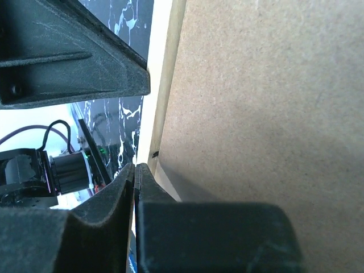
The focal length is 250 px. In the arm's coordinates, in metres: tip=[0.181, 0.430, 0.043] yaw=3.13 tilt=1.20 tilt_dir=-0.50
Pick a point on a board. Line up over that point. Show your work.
Board: pixel (276, 113)
Going straight down, the gripper lands at: (164, 161)
Gap right in the image ≈ 0.070 m
Gap up in the image ≈ 0.052 m
Image right, in the arm's axes = (cos(yaw), sin(yaw)) = (cos(3.13), sin(3.13)) = (-1.000, 0.012)
Image up, in the arm's axes = (-sin(yaw), cos(yaw)) = (-0.012, -1.000)
Move = gap right · image right + gap up · image up = 0.070 · (-1.000, 0.012) + 0.052 · (-0.012, -1.000) = (-0.071, -0.051) m
New position = tip + move = (0.181, 0.430) + (-0.071, -0.051) = (0.110, 0.379) m
Distance to move = √((-0.071)² + (-0.051)²) = 0.087 m
Lined up to begin with (within 0.02 m)? 0.087 ≥ 0.02, so no
